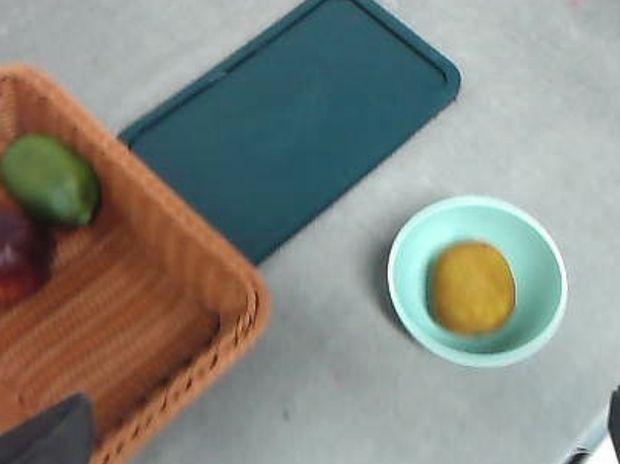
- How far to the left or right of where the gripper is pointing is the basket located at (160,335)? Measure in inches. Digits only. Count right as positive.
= -5.4
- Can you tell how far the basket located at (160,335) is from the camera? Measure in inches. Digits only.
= 19.4
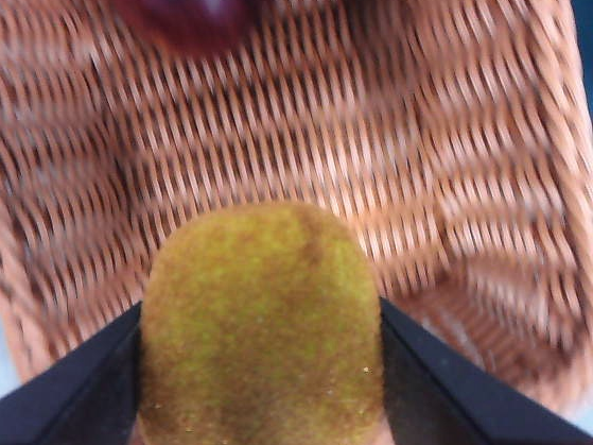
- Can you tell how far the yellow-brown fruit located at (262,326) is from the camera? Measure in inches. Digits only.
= 3.8
